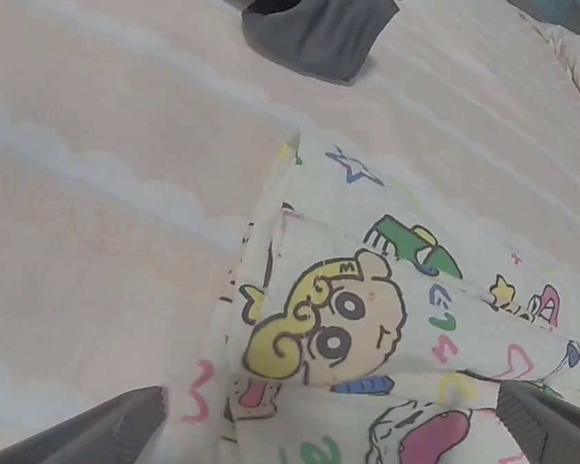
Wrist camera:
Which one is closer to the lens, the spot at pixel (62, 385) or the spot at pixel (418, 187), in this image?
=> spot at pixel (62, 385)
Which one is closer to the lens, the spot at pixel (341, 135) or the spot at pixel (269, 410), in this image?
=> spot at pixel (269, 410)
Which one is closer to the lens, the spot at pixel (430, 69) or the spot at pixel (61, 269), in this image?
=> spot at pixel (61, 269)
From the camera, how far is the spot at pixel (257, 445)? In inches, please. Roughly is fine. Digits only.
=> 3
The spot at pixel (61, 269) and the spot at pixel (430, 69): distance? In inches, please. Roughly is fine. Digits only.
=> 12
